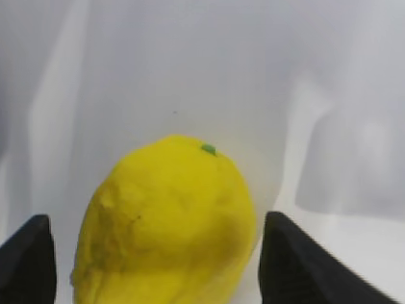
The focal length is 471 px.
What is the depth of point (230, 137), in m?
0.154
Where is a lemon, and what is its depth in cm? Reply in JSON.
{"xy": [163, 245], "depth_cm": 12.3}
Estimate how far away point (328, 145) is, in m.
0.139
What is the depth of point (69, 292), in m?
0.191
